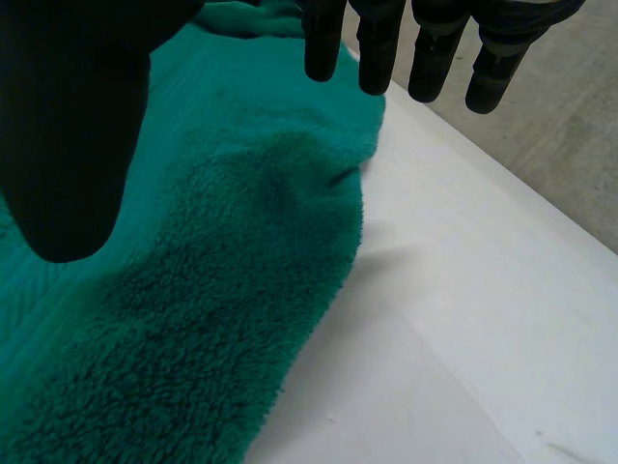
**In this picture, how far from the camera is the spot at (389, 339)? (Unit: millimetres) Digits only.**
188

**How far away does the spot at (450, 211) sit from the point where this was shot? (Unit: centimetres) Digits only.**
34.9

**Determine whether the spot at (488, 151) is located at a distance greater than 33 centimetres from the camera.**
yes

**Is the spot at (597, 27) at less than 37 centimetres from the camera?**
no

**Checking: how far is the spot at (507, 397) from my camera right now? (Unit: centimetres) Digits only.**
19.2

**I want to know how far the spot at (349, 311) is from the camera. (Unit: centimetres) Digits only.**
19.1

